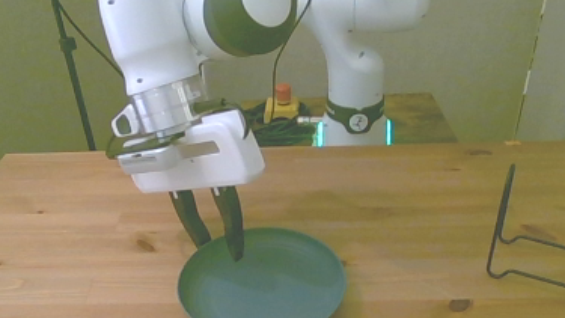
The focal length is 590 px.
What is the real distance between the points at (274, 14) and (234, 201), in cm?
21.8
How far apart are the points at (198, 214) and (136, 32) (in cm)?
24.1
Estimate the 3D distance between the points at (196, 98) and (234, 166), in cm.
9.1
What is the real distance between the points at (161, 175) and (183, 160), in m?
0.050
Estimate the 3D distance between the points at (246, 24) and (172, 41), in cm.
9.3
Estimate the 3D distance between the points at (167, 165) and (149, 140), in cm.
3.6
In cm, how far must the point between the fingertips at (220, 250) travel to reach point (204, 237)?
3.3
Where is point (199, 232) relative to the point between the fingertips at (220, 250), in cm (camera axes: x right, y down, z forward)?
-2.8, -2.2, 1.2
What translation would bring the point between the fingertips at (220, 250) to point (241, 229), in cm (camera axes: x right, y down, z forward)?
2.8, -2.8, -2.9
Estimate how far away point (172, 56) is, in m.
0.640
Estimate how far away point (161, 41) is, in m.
0.628
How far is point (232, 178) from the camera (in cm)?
64.6
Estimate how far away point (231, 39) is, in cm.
60.4
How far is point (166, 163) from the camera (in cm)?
70.6
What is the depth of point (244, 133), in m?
0.634
